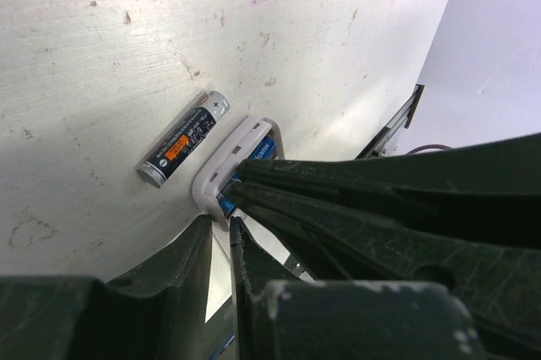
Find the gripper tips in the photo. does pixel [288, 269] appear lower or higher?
lower
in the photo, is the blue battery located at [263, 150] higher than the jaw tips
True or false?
true
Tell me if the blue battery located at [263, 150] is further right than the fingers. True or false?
true
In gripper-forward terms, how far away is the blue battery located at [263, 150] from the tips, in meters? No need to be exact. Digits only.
0.03
